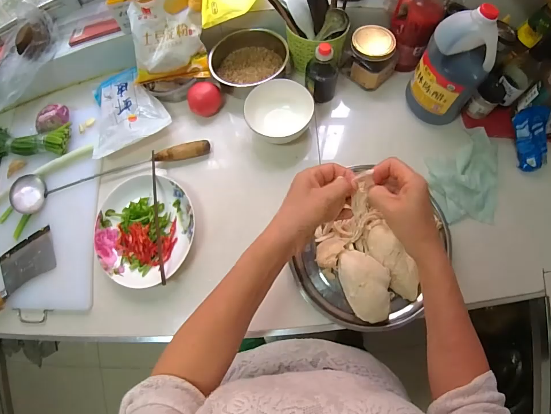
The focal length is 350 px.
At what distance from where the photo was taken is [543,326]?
54.5cm

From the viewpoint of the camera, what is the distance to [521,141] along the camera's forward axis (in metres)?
0.591

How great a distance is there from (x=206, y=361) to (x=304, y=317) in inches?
10.10

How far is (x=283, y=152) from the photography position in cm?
65.9

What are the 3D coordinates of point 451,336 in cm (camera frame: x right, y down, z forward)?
(19.4, 14.1, 33.7)

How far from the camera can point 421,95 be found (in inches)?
24.02

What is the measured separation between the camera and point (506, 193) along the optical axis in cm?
61.8

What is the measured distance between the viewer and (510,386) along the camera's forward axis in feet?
3.297

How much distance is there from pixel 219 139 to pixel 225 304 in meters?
0.404

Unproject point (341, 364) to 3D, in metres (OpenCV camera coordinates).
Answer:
(0.084, 0.205, 0.424)

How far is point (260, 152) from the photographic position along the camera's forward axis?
0.662m

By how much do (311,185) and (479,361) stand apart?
284 millimetres

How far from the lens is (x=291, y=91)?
24.79 inches

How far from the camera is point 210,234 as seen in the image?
62.0 centimetres

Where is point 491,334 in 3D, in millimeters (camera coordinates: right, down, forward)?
(790, 452, 1059)

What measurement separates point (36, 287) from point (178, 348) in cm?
49.9
